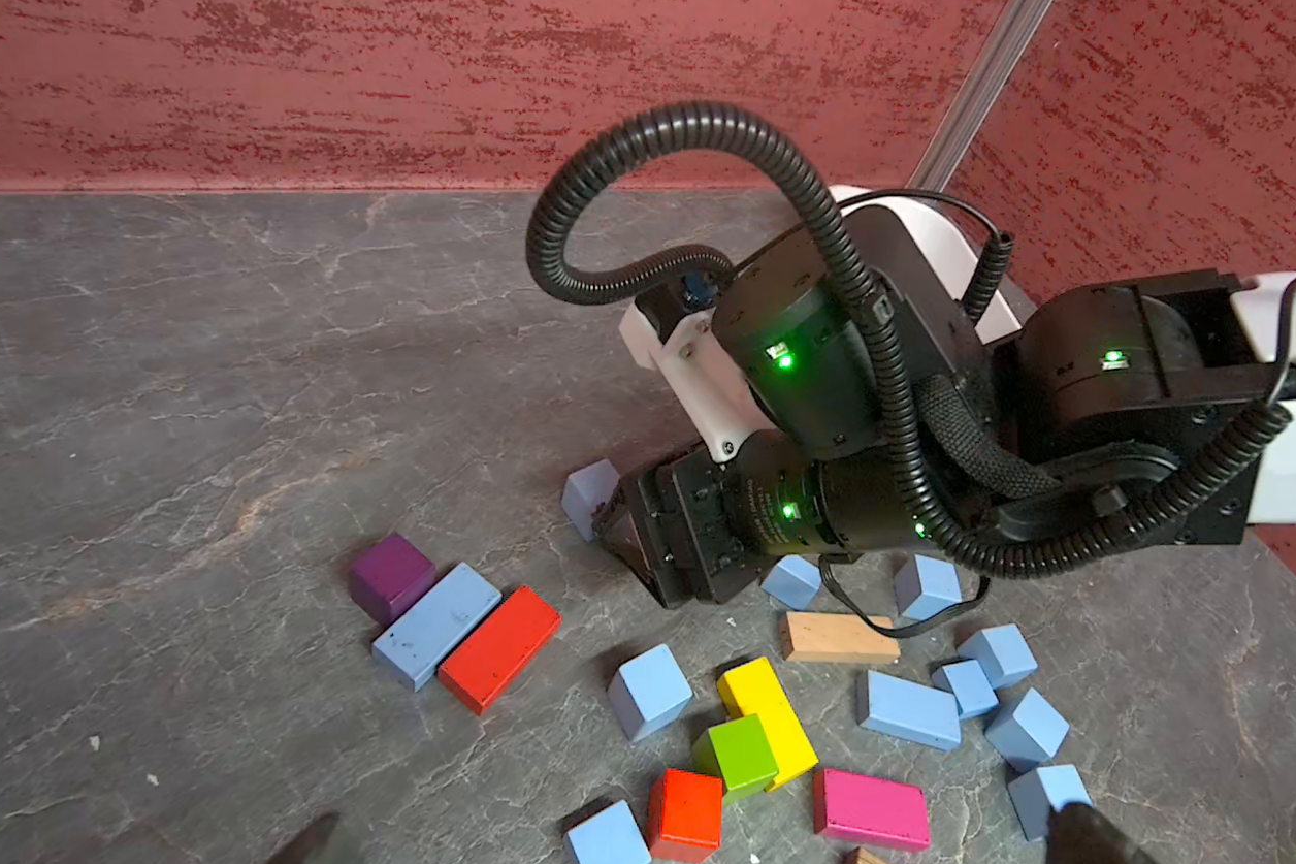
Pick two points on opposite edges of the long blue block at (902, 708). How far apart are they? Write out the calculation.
Actual size ≈ 6.5 cm
Endpoints: (858, 696), (958, 725)
Size in the image = sqrt((958 - 858)^2 + (725 - 696)^2) = 104 px
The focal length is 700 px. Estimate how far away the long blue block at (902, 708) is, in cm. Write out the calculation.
Distance = focal length * actual size / size in the image = 700 * 6.5 / 104 = 43.8 cm
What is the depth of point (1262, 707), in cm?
53.3
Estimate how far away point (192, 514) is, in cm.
36.4
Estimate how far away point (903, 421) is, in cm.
21.7
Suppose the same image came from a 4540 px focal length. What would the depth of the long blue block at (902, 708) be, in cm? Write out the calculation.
Distance = focal length * actual size / size in the image = 4540 * 6.5 / 104 = 283.8 cm
